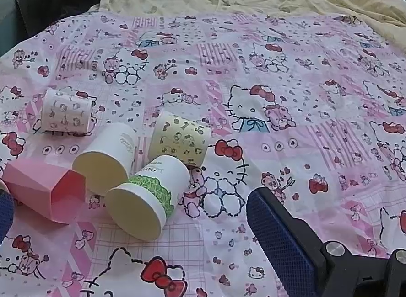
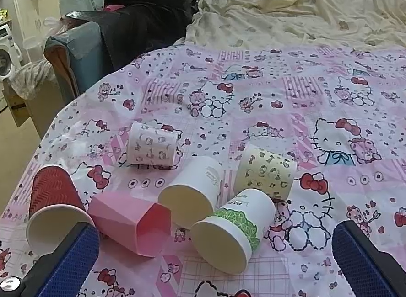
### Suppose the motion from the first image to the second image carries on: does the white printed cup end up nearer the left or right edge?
right

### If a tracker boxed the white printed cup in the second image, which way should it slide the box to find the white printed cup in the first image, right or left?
left

